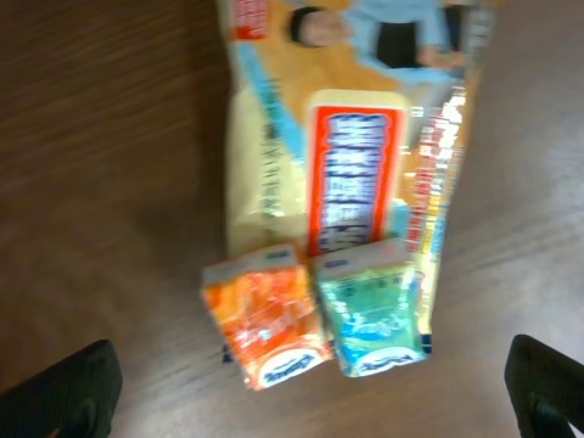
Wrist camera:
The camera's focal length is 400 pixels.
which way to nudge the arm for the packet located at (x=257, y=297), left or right left
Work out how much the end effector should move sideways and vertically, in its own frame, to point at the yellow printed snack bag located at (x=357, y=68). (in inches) 0.7 in to the right, 2.2 in up
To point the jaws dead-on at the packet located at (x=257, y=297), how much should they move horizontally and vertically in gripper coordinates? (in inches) 1.2 in to the left, 2.0 in down
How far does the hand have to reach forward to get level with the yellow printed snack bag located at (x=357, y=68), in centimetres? 12.1 cm
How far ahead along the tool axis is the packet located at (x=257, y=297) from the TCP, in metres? 0.092 m
